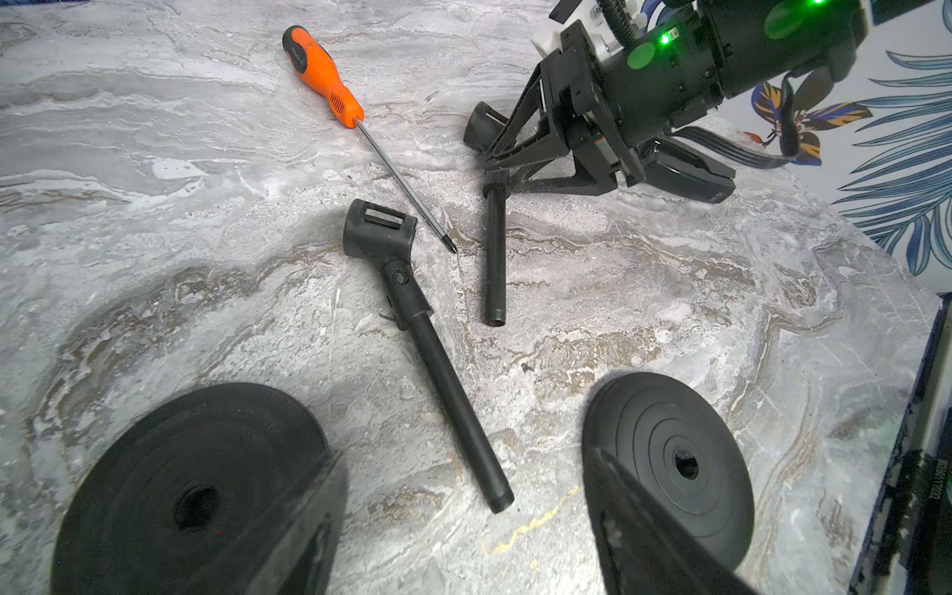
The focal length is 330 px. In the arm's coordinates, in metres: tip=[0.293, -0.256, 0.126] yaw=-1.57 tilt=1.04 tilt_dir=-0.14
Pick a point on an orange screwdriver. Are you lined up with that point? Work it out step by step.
Orange screwdriver: at (325, 77)
Spot straight below the gripper: (423, 486)
Offset right in the image ≈ -0.111 m
Offset up in the image ≈ 0.291 m
Image right, in the arm's axes = (cos(yaw), sin(yaw)) = (cos(-1.57), sin(-1.57)) = (0.001, -1.000)
Image up, in the arm's axes = (-sin(yaw), cos(yaw)) = (1.000, 0.001)
Move = offset right * image right + offset up * image up = -0.111 * (0.001, -1.000) + 0.291 * (1.000, 0.001) = (0.291, 0.111) m
Target = tip + move = (0.293, -0.256) + (0.291, 0.111) = (0.584, -0.145) m
Distance to move = sqrt(0.291^2 + 0.111^2) = 0.311 m
Lined up (within 0.02 m)? 0.311 >= 0.02, so no
